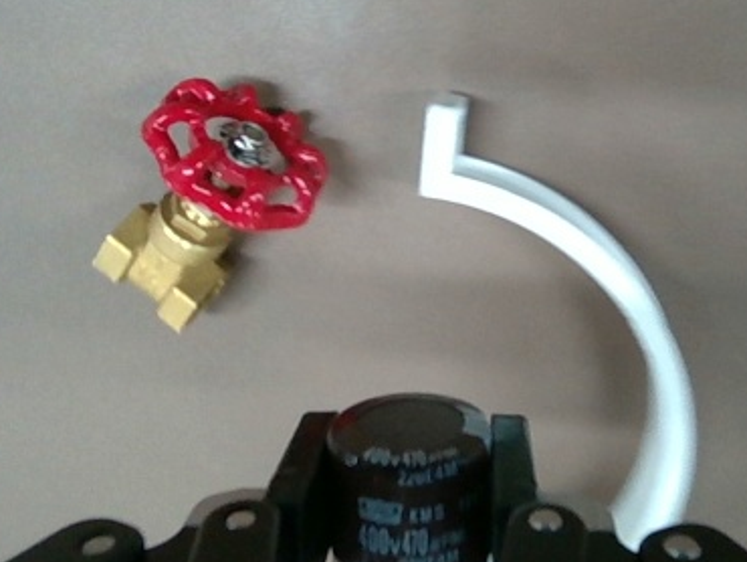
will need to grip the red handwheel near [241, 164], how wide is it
4.6 centimetres.
